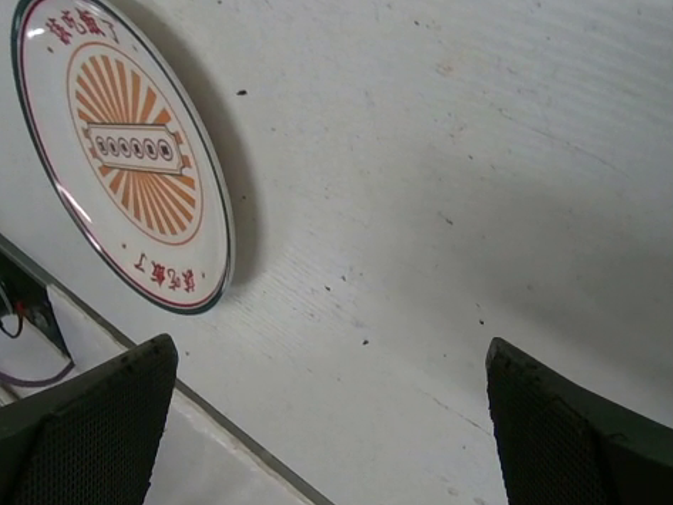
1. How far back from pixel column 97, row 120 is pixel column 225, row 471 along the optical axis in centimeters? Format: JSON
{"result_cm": 13.8}
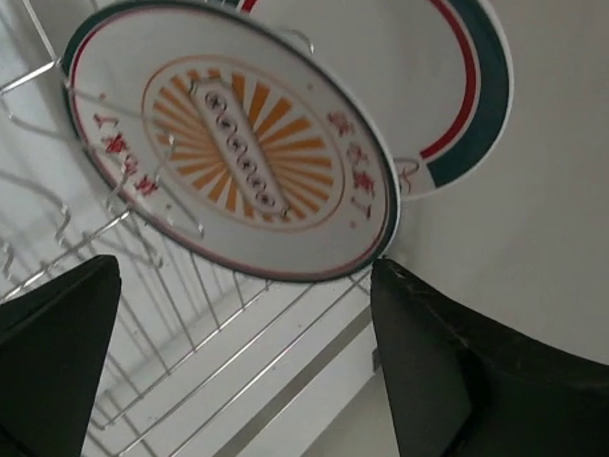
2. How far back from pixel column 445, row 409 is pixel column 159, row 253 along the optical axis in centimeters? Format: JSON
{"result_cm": 31.1}
